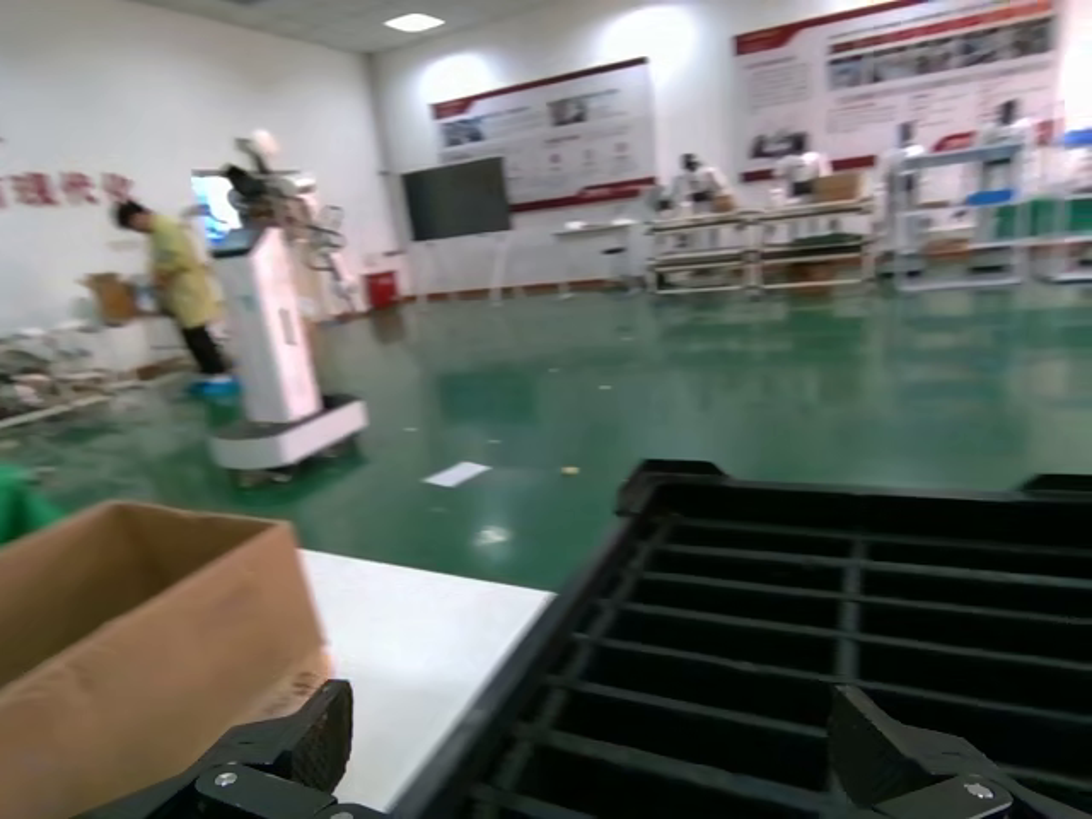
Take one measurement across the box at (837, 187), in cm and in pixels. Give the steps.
Physical size ≈ 35.8 cm
Opposite edges: (814, 187), (860, 187)
Size in pixels = 860 - 814 = 46 px
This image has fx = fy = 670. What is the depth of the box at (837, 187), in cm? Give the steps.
Depth = focal length · physical size / size in pixels = 670 · 35.8 / 46 = 521.4 cm
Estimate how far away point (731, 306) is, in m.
5.82
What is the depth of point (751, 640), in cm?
39.3
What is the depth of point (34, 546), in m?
0.58
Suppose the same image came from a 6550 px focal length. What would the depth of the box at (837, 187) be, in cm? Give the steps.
Depth = focal length · physical size / size in pixels = 6550 · 35.8 / 46 = 5097.6 cm
